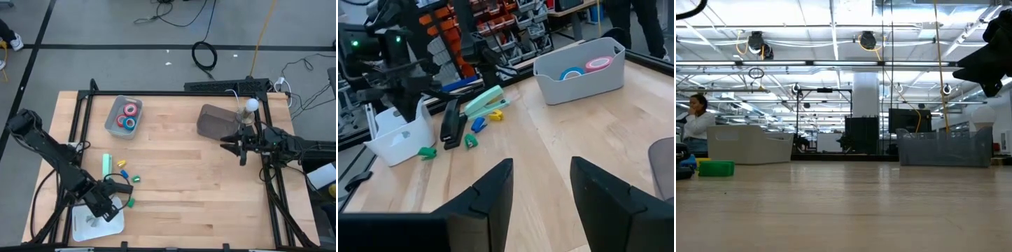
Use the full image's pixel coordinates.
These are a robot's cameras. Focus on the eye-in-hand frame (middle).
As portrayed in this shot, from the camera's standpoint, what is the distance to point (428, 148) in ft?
1.695

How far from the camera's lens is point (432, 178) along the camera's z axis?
17.75 inches

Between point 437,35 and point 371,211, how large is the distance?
99.52 inches

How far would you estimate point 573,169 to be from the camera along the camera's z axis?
3.89 inches

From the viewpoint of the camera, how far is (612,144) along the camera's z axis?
350 millimetres

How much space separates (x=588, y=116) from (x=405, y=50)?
1.349ft

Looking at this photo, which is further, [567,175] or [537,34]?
[537,34]

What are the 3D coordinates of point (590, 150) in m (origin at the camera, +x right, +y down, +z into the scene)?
(0.135, 0.040, 0.355)

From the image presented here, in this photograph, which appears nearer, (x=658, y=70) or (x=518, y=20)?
(x=658, y=70)

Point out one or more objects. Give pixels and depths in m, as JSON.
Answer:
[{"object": "green stapler", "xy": [481, 103], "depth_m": 0.593}, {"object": "black stapler", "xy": [450, 122], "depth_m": 0.537}]

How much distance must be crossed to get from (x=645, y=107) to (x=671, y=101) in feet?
0.144

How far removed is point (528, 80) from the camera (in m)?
0.713

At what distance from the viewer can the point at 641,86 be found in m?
0.456

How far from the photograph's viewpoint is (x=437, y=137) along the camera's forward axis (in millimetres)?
599

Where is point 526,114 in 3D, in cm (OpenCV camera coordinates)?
(4.8, -2.7, 53.2)

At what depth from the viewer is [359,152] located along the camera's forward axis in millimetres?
3044

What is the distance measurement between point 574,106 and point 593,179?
428 millimetres

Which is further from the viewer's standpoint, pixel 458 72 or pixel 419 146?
pixel 458 72
